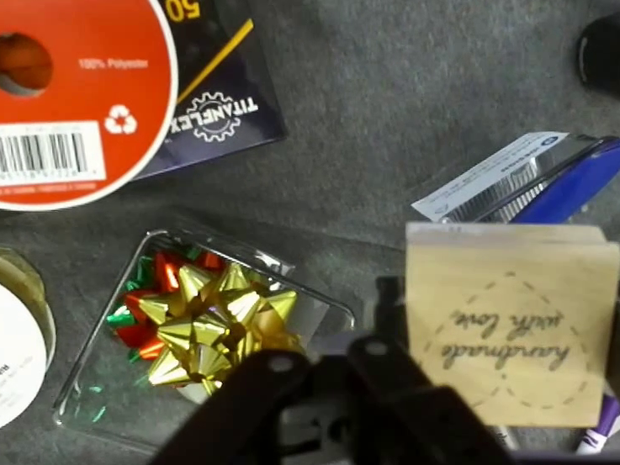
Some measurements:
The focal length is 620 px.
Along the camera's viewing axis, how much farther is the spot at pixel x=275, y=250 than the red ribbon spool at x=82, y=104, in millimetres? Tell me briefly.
Approximately 125 millimeters.
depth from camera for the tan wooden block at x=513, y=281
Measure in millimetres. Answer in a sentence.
It's roughly 153 millimeters from the lens.
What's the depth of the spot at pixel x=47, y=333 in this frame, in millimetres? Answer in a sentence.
That's 333 millimeters.
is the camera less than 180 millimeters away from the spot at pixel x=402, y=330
Yep.
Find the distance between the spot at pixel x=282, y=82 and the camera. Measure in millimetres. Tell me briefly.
Approximately 327 millimeters.
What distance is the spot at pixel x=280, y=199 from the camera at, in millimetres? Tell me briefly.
About 347 millimeters.
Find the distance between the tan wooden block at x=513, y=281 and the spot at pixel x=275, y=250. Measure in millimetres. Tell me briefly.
213 millimeters or so.
